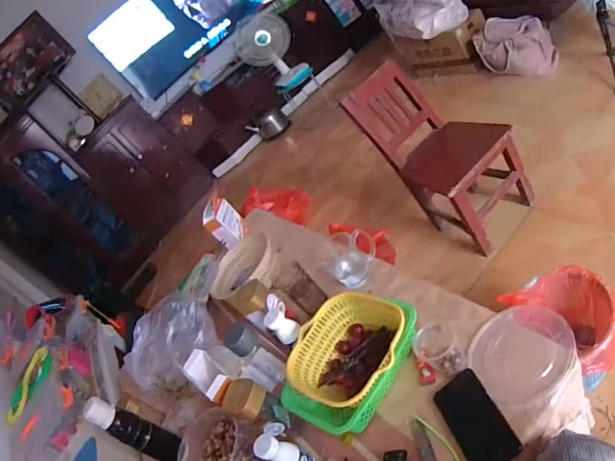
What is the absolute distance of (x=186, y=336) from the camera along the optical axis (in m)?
1.047

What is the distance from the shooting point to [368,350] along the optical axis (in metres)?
0.746

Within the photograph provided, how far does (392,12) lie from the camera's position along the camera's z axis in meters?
2.196

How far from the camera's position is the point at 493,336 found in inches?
25.20

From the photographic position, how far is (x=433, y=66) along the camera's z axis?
2.283 meters

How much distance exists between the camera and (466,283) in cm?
129.0

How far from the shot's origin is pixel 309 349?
78.3 centimetres

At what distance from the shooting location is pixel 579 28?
73.56 inches

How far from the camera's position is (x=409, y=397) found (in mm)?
665
